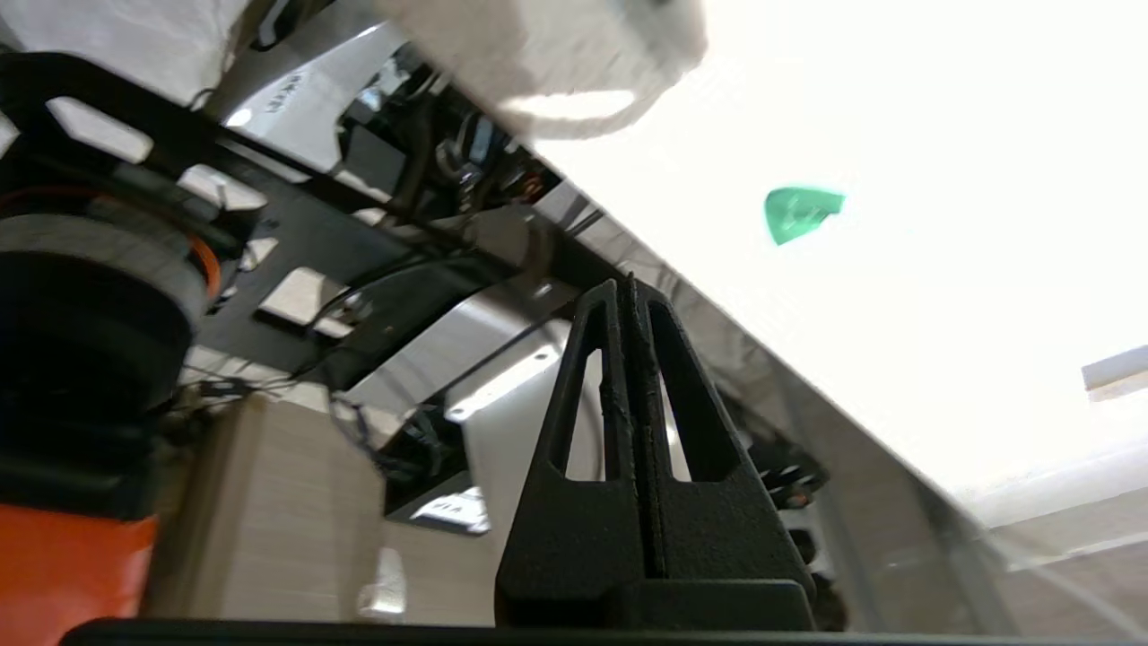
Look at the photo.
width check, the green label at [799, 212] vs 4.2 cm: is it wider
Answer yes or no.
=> No.
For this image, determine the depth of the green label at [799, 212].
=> Maybe 9.0 in.
